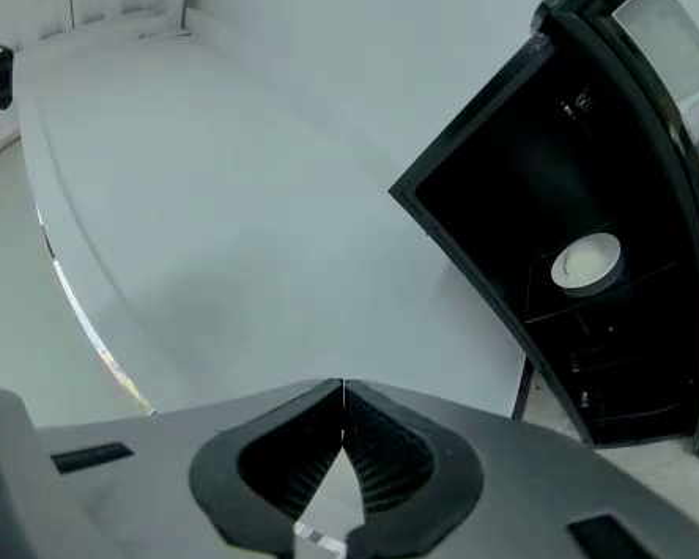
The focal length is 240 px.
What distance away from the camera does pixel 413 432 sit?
0.067 meters

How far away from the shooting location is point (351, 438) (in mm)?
101

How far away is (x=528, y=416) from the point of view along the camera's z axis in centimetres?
65.8

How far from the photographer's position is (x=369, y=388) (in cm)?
10.1

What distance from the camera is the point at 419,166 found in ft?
1.080

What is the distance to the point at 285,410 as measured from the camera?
3.10 inches

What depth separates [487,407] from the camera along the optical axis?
0.678 meters
